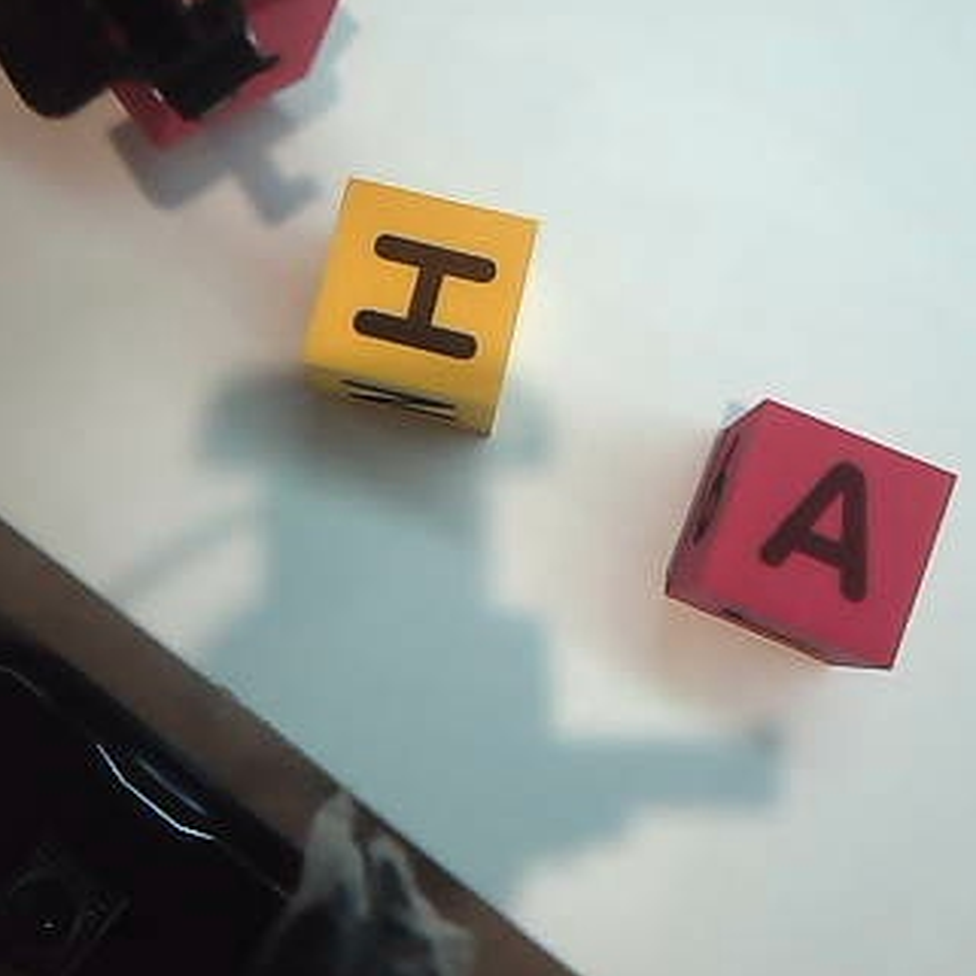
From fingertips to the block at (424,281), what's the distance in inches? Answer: Approx. 10.1 inches
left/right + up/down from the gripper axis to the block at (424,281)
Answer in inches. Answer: Left: 0.5 inches, down: 3.3 inches
